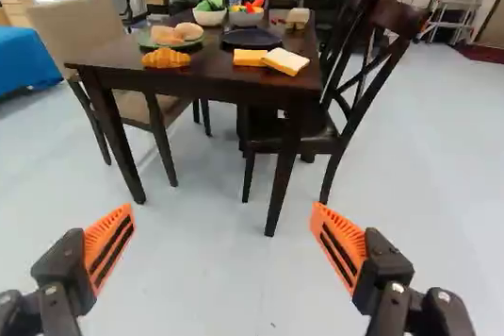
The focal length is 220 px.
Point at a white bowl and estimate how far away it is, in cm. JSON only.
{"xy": [204, 18], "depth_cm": 103.9}
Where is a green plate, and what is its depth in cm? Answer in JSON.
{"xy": [143, 37], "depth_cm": 85.9}
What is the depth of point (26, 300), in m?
0.10
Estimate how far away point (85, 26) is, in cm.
104.3
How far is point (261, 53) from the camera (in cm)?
71.0
